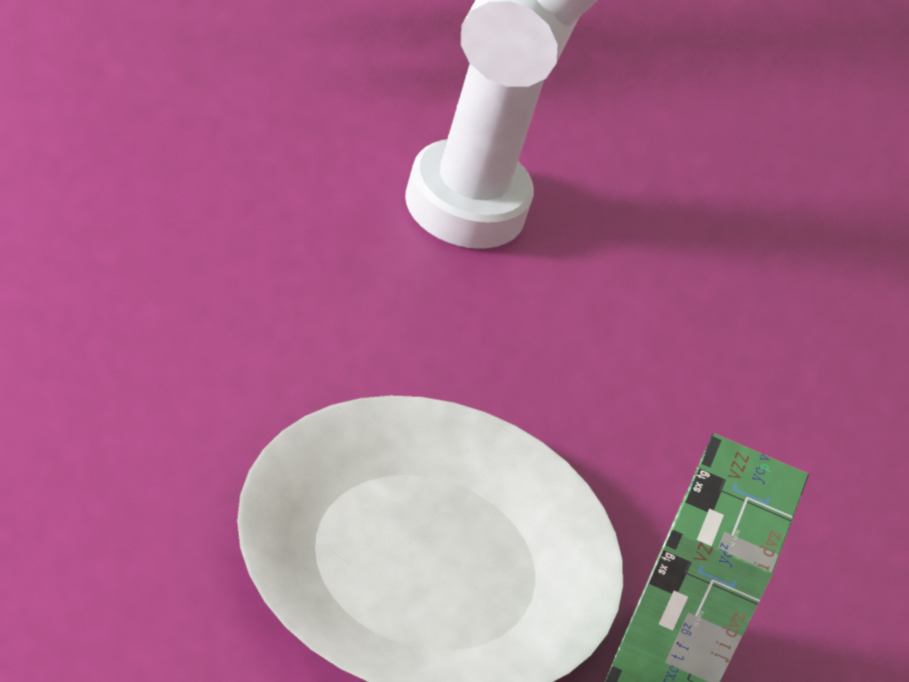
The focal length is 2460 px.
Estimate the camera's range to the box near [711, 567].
1.47 meters
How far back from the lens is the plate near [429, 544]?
1.64 meters
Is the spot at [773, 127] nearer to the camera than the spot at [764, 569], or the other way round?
the spot at [764, 569]
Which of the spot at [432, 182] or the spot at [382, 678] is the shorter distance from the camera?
the spot at [382, 678]
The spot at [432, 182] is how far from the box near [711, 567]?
0.49 meters
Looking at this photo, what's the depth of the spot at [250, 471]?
1.63 meters
